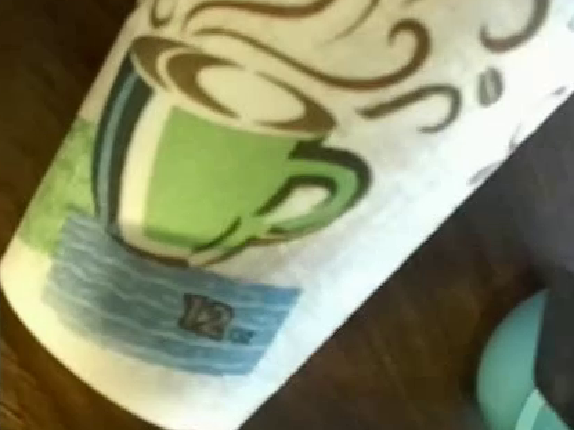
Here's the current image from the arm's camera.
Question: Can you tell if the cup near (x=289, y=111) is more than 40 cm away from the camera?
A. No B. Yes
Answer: A

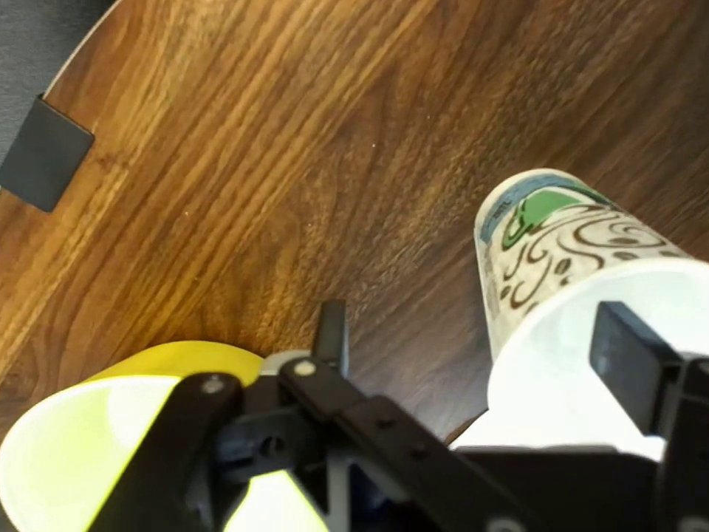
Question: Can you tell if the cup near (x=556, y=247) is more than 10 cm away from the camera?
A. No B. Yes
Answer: B

